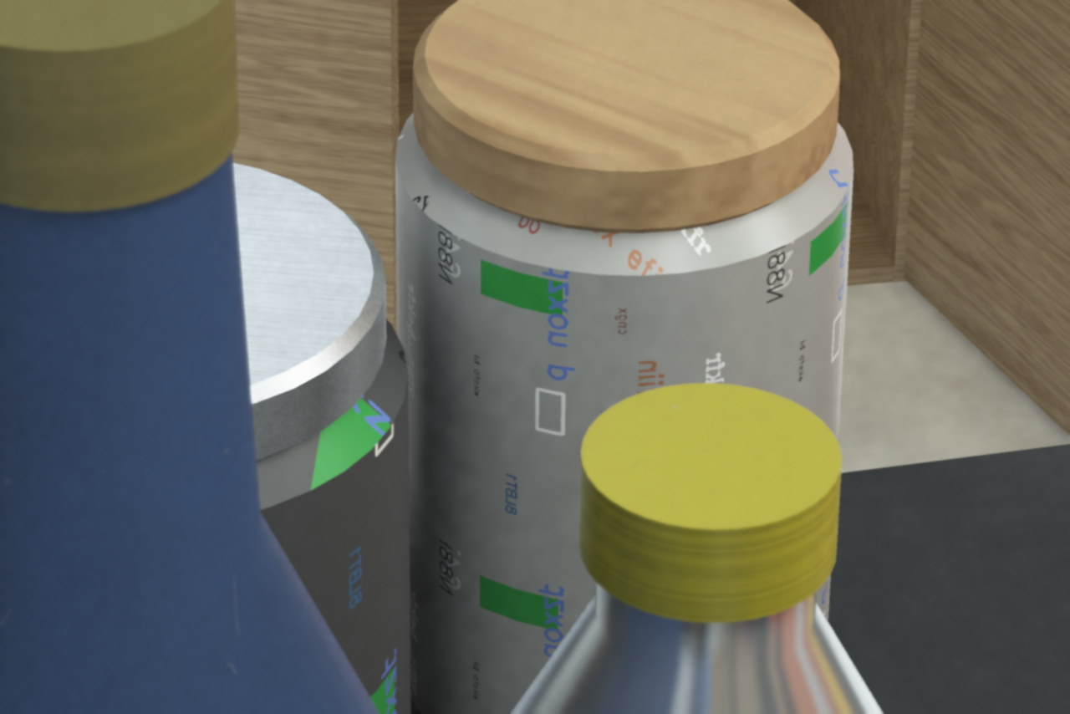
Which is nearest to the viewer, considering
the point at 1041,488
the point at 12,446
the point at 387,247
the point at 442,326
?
the point at 12,446

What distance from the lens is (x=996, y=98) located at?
250.1 centimetres

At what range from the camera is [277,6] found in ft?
7.758

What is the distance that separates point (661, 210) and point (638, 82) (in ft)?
0.091

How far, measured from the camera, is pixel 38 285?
1.355ft

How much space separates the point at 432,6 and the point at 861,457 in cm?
50.1

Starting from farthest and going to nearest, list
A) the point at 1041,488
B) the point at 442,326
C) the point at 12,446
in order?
the point at 1041,488 → the point at 442,326 → the point at 12,446

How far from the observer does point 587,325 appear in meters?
0.729

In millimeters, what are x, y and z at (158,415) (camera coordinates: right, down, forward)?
(-36, 6, 422)

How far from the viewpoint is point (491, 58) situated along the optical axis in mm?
743

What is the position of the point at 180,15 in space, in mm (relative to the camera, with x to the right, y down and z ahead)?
(-33, -31, 404)

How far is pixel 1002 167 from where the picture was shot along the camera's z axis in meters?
2.513

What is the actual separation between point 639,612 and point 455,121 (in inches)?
9.25

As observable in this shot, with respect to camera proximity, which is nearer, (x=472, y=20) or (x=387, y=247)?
(x=472, y=20)

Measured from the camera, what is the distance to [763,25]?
75.4 cm

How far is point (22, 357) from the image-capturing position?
1.370ft

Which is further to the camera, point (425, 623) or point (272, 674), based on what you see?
point (425, 623)

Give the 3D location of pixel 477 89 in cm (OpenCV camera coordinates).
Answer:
(-1.0, -4.5, 73.4)

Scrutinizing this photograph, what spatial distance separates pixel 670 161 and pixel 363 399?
6.3cm

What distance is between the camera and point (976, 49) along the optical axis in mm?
2508

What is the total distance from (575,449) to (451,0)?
6.891 feet

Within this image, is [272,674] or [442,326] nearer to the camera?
[272,674]

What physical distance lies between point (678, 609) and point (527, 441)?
0.247 meters
